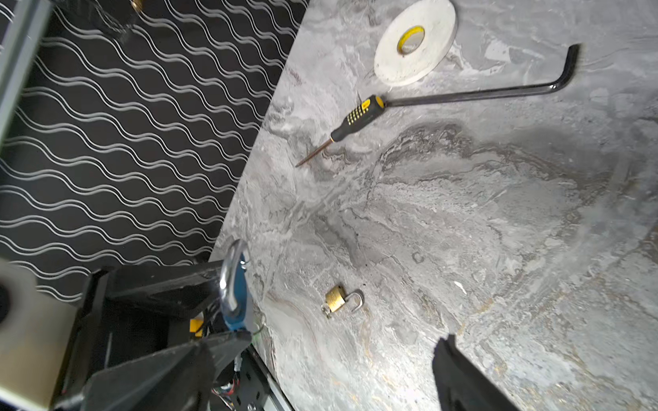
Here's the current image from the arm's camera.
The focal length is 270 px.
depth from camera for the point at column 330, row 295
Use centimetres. 36cm
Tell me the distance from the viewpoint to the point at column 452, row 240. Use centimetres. 28cm
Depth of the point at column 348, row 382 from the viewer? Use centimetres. 32cm
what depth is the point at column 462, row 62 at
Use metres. 0.33m
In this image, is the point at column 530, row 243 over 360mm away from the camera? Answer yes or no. no
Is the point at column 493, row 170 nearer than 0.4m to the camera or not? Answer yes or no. yes
